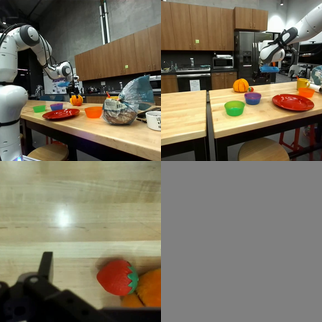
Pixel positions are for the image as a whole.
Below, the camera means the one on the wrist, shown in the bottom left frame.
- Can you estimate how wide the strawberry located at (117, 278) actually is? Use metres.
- Approximately 0.047 m
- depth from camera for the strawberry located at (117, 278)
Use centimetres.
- Approximately 24.7 cm
